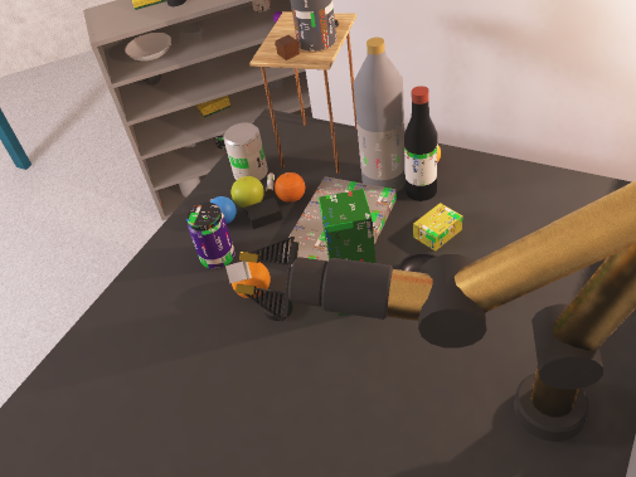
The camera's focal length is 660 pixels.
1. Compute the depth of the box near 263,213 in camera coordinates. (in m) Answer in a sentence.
The scene depth at the box near 263,213 is 1.29 m.
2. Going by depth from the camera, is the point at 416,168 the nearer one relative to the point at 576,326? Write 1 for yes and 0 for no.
0
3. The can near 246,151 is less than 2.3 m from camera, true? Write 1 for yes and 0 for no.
1
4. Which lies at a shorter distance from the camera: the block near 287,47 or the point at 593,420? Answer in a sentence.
From the camera's viewpoint, the closer of the block near 287,47 and the point at 593,420 is the point at 593,420.
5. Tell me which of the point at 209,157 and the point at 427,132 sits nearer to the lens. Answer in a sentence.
When the point at 209,157 and the point at 427,132 are compared by distance to the camera, the closer is the point at 427,132.
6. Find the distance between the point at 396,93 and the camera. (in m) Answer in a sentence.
Relative to the camera, the point at 396,93 sits at a depth of 1.16 m.
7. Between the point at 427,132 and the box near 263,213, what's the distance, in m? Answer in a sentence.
Taking depth into account, the point at 427,132 and the box near 263,213 are 0.35 m apart.
